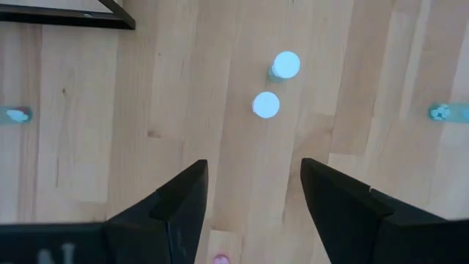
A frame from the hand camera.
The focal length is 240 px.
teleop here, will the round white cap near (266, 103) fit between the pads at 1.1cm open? no
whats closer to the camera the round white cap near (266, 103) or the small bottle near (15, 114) the round white cap
